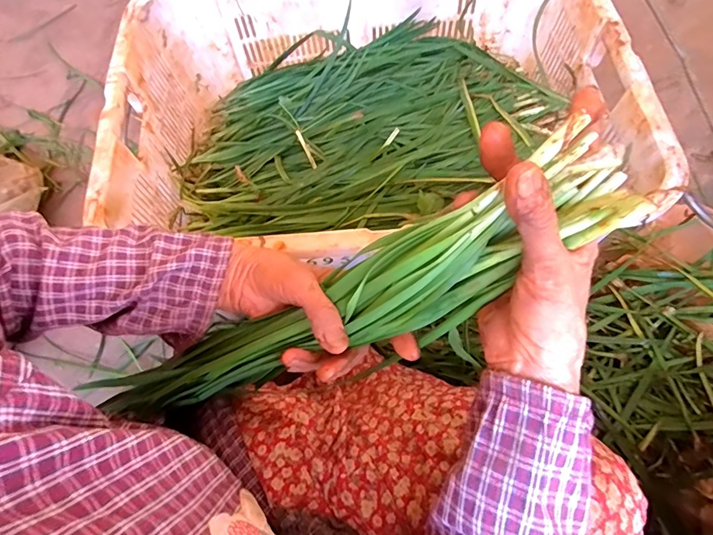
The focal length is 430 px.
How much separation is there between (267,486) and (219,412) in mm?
83

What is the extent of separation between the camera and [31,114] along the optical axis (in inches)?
43.20

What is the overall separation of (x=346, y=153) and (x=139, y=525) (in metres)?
0.514

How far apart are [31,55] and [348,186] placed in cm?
113.5

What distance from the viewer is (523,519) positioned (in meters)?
0.215

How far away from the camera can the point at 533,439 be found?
22.2cm

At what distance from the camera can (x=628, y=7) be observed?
1049 mm

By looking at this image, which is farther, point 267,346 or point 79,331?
point 79,331

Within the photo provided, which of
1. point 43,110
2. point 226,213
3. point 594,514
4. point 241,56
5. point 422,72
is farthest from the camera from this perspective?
point 43,110

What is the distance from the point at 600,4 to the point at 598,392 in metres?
0.549

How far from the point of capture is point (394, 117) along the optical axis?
63.5cm

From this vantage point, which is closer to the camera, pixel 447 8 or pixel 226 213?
pixel 226 213

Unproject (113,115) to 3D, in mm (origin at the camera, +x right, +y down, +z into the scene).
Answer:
(-316, -197, 562)

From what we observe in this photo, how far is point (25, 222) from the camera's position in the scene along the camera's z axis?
0.321 meters

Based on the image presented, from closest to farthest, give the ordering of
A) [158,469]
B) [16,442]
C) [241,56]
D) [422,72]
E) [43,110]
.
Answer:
1. [16,442]
2. [158,469]
3. [422,72]
4. [241,56]
5. [43,110]

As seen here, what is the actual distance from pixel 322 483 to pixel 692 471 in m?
0.600

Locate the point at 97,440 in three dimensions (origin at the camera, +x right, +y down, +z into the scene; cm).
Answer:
(-11.9, 8.0, 19.9)

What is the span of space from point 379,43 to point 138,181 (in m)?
0.480

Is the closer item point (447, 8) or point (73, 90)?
point (447, 8)

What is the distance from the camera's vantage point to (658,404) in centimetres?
64.4

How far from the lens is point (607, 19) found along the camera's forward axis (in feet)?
1.911

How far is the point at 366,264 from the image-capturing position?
28.3cm

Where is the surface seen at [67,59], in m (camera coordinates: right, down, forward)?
(-0.806, -0.580, 1.209)
